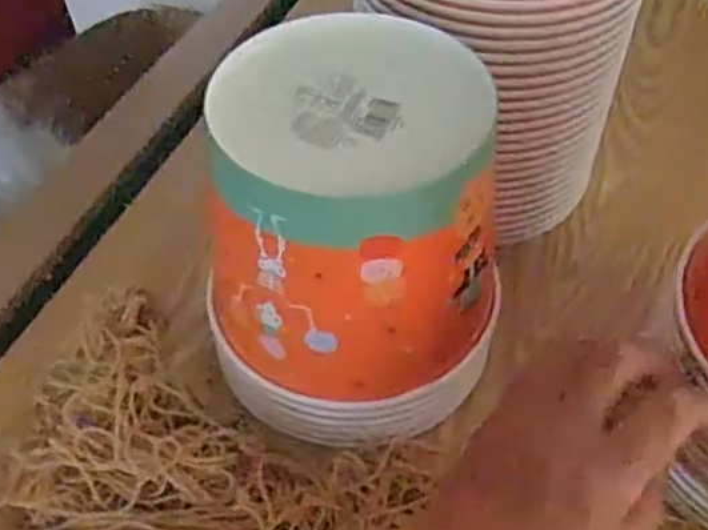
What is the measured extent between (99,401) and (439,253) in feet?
0.63

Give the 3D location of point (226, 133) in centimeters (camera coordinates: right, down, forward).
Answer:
(-5.5, -5.6, 35.1)

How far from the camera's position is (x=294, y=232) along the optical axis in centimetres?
34.0

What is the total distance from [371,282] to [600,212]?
0.26m

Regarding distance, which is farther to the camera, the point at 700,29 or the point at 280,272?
the point at 700,29

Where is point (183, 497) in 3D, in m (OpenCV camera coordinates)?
(-0.082, 0.112, 0.387)

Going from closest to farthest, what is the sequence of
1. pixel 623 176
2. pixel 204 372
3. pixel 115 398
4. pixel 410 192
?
pixel 410 192 < pixel 115 398 < pixel 204 372 < pixel 623 176

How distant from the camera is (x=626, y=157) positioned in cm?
58.4

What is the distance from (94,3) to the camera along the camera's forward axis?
1195 mm

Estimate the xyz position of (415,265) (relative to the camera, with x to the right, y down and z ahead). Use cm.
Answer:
(2.6, 0.0, 35.3)

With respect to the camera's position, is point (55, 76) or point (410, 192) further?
point (55, 76)

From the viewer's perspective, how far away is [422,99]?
37.4 centimetres

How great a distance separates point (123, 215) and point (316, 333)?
215 millimetres

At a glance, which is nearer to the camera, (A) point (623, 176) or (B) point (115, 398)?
(B) point (115, 398)

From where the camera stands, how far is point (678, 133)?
1.937 ft

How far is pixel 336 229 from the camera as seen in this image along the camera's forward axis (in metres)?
0.34

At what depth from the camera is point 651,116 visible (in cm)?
61.0

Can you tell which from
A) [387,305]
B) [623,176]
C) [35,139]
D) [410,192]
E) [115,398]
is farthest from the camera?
[35,139]

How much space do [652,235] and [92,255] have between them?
358mm

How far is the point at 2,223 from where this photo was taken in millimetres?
820

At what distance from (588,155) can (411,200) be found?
0.24m

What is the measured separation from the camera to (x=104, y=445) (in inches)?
15.69
